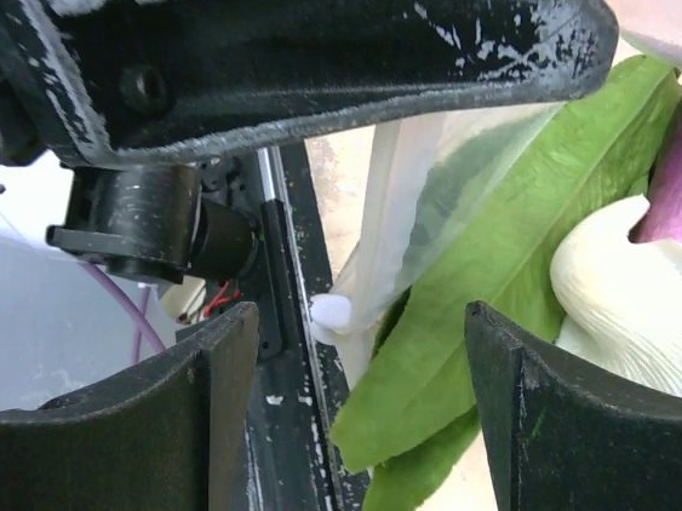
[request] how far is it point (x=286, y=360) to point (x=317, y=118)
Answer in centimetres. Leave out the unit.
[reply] 31.6
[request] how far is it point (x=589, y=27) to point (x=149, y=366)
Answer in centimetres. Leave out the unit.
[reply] 9.7
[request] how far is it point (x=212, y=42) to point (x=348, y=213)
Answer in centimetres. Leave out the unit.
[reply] 30.6
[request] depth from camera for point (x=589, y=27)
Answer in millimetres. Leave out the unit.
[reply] 69
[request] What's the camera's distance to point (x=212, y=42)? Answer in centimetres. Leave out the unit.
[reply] 7.0
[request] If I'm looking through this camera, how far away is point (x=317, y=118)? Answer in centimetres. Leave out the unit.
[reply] 7.5
